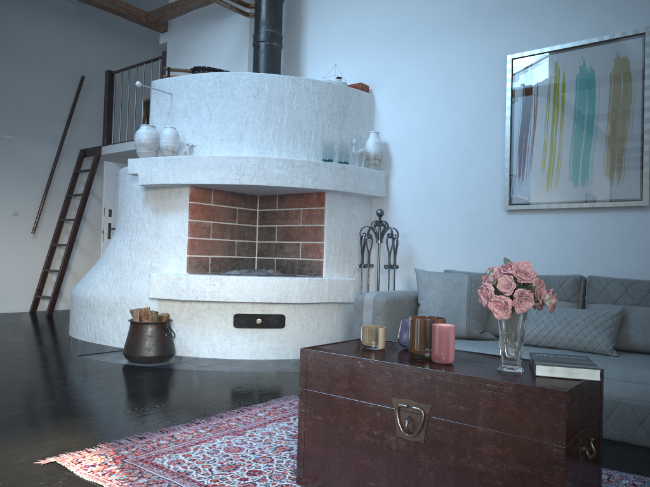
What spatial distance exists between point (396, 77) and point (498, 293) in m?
3.58

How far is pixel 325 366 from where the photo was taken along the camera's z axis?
6.45 ft

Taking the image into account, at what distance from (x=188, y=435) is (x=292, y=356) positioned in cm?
206

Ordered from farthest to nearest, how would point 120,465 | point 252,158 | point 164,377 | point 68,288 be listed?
point 68,288 > point 252,158 > point 164,377 > point 120,465

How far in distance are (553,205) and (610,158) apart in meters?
0.48

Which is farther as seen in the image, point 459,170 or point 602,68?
point 459,170

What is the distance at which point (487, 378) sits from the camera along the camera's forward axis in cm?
160

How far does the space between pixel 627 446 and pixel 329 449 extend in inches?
60.0

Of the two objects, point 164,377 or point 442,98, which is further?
point 442,98

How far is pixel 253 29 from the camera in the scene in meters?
5.93

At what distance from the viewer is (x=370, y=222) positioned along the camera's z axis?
5039mm

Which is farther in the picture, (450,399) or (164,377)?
(164,377)

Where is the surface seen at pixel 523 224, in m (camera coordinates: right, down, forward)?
(1.49, -0.14, 4.22)

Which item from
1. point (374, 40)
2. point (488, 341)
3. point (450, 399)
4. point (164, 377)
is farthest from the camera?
point (374, 40)

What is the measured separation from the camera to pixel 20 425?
8.53 feet

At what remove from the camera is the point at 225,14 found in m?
6.12

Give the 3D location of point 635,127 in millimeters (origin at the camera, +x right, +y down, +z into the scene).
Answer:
(2065, -771, 3748)

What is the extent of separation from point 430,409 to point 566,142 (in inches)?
117

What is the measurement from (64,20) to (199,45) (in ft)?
8.69

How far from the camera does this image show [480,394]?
162 cm

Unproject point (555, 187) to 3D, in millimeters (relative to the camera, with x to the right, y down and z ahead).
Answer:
(1656, -404, 4051)

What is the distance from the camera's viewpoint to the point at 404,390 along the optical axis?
1.77 meters

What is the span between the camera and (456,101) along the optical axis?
459 cm
